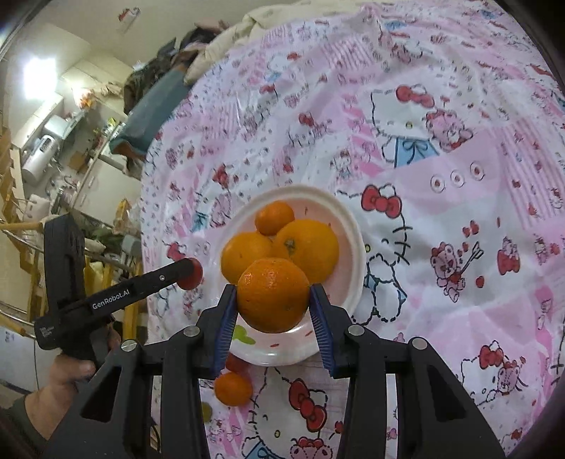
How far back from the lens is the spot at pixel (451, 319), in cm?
12.3 cm
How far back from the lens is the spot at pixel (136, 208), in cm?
176.6 cm
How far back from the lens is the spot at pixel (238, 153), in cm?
36.2 cm
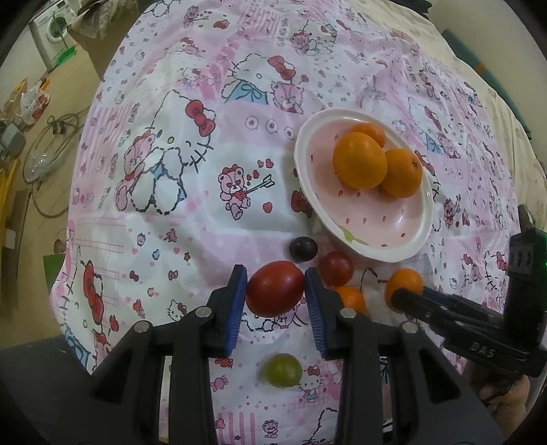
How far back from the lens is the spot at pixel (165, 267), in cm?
15.2 cm
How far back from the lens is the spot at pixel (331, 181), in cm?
22.4 cm
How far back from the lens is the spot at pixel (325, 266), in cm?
18.6 cm
